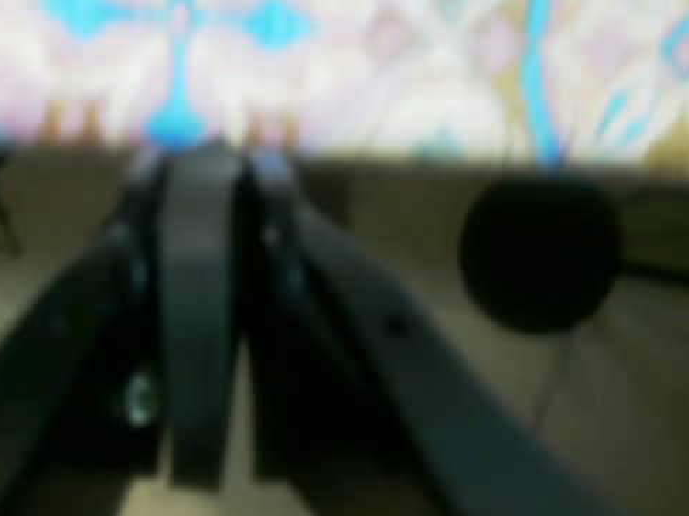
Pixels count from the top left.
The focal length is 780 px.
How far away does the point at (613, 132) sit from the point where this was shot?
Around 0.202 m.
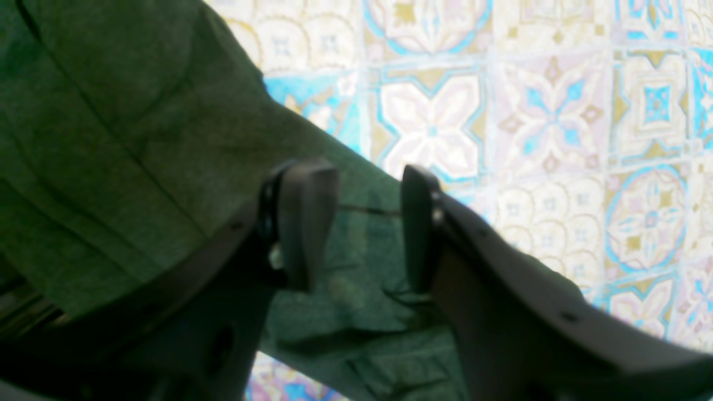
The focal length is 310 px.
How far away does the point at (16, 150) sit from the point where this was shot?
Around 0.140 m.
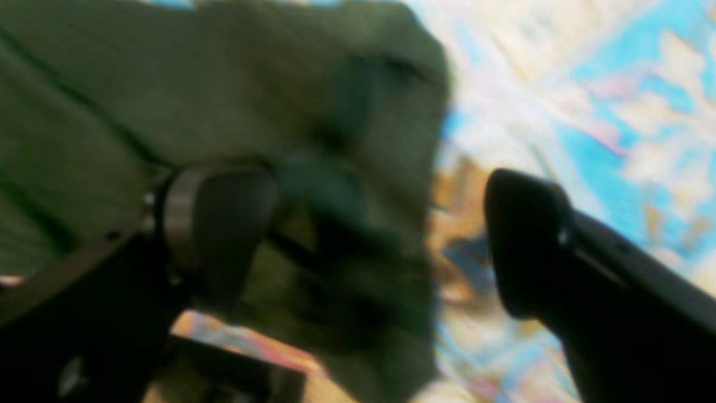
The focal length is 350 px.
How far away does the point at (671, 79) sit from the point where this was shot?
Around 0.122 m.
